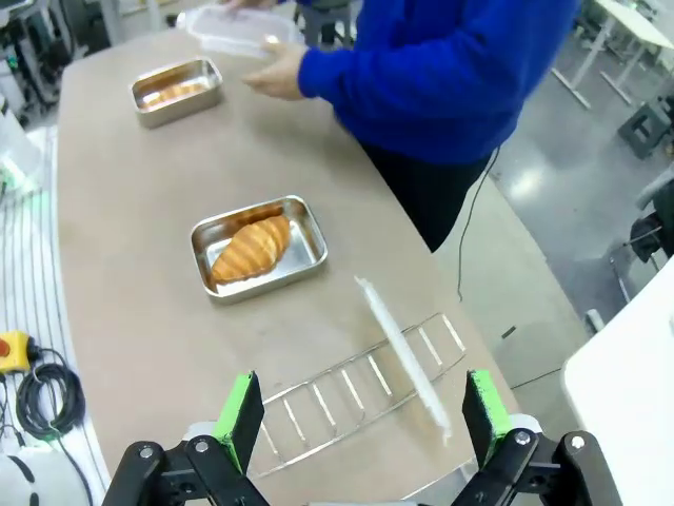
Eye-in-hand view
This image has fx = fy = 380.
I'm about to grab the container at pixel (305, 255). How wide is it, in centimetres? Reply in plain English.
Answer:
In reality, the container at pixel (305, 255) is 13.1 centimetres wide.
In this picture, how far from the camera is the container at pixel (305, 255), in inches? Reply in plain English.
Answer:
Looking through the camera, the container at pixel (305, 255) is about 23.1 inches away.
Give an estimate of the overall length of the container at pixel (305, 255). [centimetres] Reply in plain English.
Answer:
The span of the container at pixel (305, 255) along its longest direction is 19.6 centimetres.
